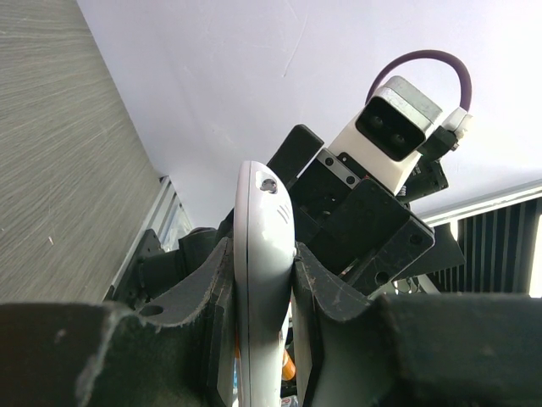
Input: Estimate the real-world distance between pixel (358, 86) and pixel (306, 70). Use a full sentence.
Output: The 3D distance between pixel (358, 86) and pixel (306, 70) comes to 11.2cm.
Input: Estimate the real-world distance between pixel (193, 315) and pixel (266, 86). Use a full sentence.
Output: The 3D distance between pixel (193, 315) and pixel (266, 86) comes to 64.3cm.
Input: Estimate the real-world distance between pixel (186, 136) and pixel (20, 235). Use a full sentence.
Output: The 3D distance between pixel (186, 136) and pixel (20, 235) comes to 42.5cm.
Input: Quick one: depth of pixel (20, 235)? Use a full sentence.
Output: Pixel (20, 235) has a depth from the camera of 29.3cm.
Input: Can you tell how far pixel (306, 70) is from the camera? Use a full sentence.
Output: The z-distance from the camera to pixel (306, 70) is 64.6cm.
